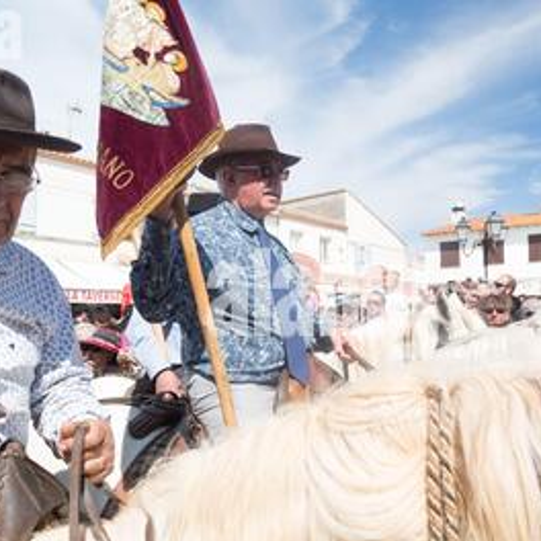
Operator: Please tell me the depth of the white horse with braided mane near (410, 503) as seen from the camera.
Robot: 1.14 metres
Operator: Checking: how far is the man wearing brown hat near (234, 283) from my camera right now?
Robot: 2.29 metres
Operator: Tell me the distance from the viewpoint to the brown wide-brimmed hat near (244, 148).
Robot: 2.37 metres
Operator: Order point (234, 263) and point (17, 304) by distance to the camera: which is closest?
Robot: point (17, 304)
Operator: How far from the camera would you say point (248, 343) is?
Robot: 2.33 metres
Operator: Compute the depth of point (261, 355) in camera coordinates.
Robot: 2.34 metres
